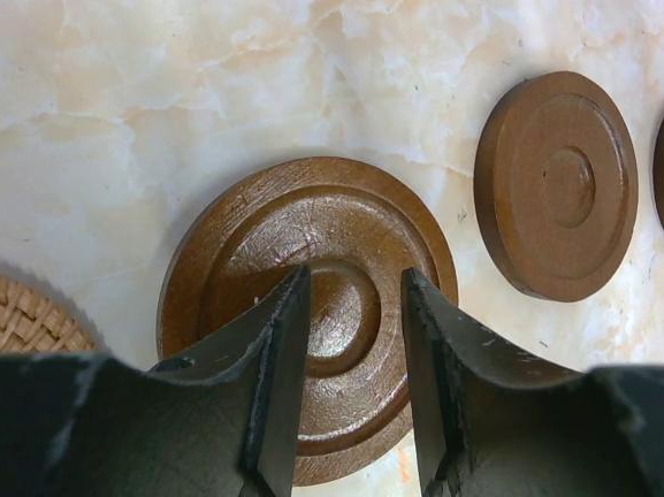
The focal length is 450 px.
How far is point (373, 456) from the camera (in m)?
0.160
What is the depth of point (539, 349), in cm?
21.8
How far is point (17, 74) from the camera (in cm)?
11.7
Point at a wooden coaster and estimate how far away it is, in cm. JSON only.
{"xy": [556, 163], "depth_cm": 21.3}
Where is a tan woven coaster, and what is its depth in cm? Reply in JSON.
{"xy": [18, 321], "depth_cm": 11.3}
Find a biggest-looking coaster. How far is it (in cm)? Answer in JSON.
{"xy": [336, 215], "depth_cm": 15.2}
